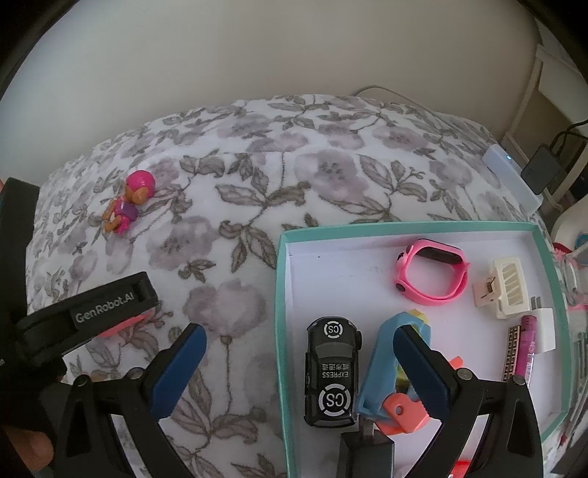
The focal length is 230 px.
Please tell me the depth of the spot at (387, 415) as seen from the camera. Answer in cm. Reply in plain English.
Looks like 7.8 cm.
What depth would a depth sensor at the camera report for the spot at (163, 377)? Answer in cm. Reply in plain English.
Approximately 5.9 cm.
Which is closer: the spot at (455, 144), the spot at (226, 100)? Reply in plain English.
The spot at (455, 144), by the look of it.
Would the spot at (403, 118) be more than 50 cm from the camera in this shot?
Nope.
How far are the spot at (343, 300) and the spot at (226, 100) from each other? Answer in cm. Reply in plain English.
It's about 40.7 cm.
